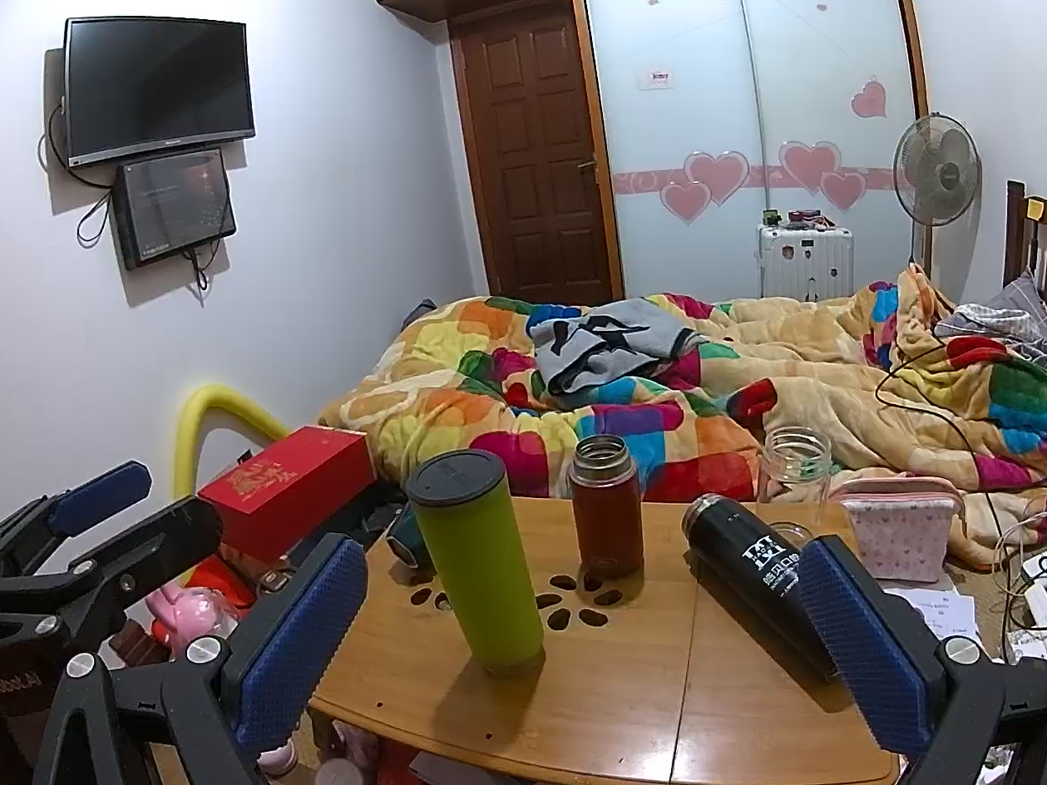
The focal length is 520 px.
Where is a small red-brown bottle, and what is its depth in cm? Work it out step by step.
Position in the image: (607, 507)
Edge pixels: (574, 515), (640, 507)
Size in the image = sqrt((640 - 574)^2 + (515 - 507)^2) = 66 px
Actual size ≈ 5.8 cm
Depth = focal length * actual size / size in the image = 520 * 5.8 / 66 = 45.7 cm
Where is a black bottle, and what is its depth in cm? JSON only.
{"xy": [757, 578], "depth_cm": 36.9}
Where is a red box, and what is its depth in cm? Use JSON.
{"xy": [291, 491], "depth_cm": 66.0}
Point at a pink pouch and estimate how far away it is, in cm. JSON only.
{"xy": [898, 528], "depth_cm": 55.7}
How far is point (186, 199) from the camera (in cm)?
107.2
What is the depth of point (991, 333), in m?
0.700
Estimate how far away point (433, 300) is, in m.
2.726
